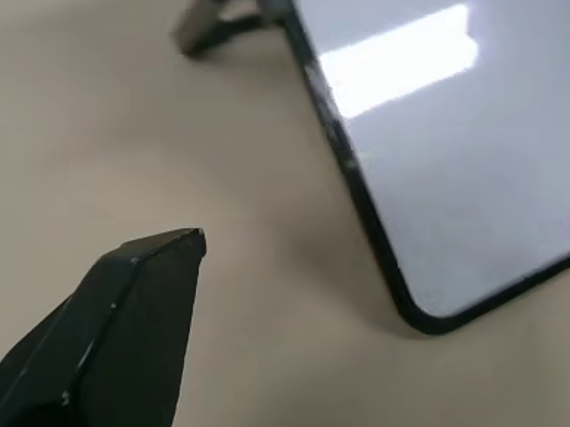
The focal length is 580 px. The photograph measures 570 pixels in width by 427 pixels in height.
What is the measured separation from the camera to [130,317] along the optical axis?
74mm

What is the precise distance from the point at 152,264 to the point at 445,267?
0.307ft

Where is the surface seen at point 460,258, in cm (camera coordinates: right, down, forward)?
(4.7, 1.2, 15.4)

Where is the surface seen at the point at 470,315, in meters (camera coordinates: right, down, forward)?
(0.050, 0.028, 0.153)

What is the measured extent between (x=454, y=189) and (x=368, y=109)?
32 mm

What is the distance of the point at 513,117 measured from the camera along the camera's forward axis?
0.529 ft

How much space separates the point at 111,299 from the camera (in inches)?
2.85

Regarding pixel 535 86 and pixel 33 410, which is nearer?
pixel 33 410

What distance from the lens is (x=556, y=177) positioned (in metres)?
0.161

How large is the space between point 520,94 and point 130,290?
0.431 feet

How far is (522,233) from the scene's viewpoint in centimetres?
15.8

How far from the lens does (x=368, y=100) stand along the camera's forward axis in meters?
0.154

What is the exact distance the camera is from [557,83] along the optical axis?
0.541ft

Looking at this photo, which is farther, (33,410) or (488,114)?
(488,114)

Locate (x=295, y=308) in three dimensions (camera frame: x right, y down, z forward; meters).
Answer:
(0.003, 0.027, 0.165)

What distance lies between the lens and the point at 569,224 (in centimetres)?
16.0

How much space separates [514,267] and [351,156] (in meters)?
0.055

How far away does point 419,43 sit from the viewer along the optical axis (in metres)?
0.158

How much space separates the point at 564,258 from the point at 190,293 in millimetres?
112

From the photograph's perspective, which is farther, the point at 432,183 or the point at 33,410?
the point at 432,183

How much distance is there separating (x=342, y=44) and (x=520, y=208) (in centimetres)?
6.7
